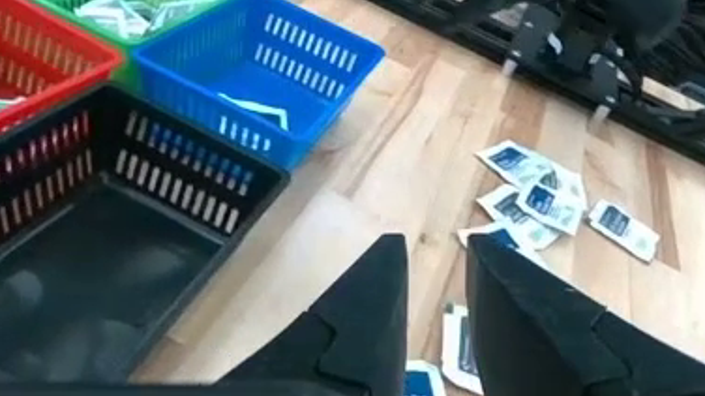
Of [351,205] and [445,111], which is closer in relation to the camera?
[351,205]

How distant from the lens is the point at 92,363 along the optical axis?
0.850 ft

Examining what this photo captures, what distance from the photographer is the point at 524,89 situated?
1.989ft

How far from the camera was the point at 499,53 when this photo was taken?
0.63 metres

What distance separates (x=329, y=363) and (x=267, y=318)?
24.8cm

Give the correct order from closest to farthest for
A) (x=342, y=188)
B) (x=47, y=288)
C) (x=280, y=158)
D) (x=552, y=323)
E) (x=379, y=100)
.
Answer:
(x=552, y=323)
(x=47, y=288)
(x=280, y=158)
(x=342, y=188)
(x=379, y=100)

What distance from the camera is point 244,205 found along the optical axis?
1.043ft

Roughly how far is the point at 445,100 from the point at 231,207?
271 mm

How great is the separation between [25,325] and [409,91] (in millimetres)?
354

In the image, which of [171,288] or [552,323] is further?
[171,288]

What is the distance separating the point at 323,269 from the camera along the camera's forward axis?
1.113 ft

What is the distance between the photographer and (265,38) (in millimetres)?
461

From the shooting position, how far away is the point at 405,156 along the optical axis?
0.45 meters

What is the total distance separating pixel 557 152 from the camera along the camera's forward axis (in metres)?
0.53

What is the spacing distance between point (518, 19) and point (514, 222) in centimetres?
38.7

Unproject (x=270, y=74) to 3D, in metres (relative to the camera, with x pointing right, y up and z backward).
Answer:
(-0.063, 0.096, -0.470)

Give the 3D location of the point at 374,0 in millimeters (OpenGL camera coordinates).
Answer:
(24, 214, -647)

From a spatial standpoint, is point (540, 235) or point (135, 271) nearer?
point (135, 271)

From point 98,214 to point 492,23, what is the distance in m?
0.49

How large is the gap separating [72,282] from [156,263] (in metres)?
0.04

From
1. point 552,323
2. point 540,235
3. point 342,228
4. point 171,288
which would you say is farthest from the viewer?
point 540,235

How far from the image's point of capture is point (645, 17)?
28.4 cm

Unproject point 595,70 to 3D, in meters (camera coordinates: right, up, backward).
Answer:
(0.259, 0.136, -0.626)
